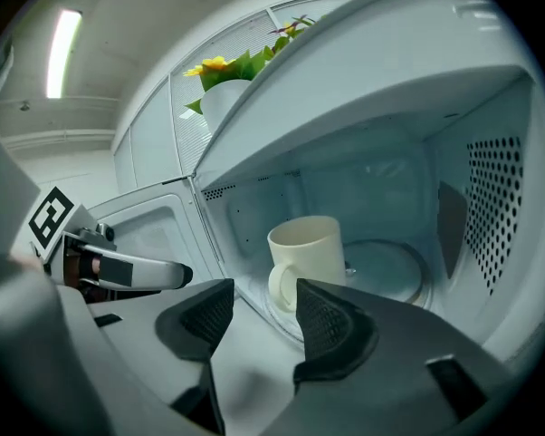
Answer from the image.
Operator: the spot at pixel (x=325, y=189) further from lens than the spot at pixel (x=365, y=247)
Robot: Yes.
Operator: The spot at pixel (x=324, y=205) is how far from the camera?
Robot: 0.332 m.
Operator: dist the spot at pixel (x=251, y=256) to the spot at pixel (x=325, y=189)?
Robot: 0.233 m.
Operator: Which object lies further away from the lens, the spot at pixel (x=206, y=182) or the spot at pixel (x=246, y=278)?
Robot: The spot at pixel (x=246, y=278).
Operator: The spot at pixel (x=251, y=256) or the spot at pixel (x=187, y=177), which one's closer?
Robot: The spot at pixel (x=187, y=177).
Operator: Kindly provide the distance between the spot at pixel (x=246, y=278) and the spot at pixel (x=365, y=247).
Robot: 0.228 m.
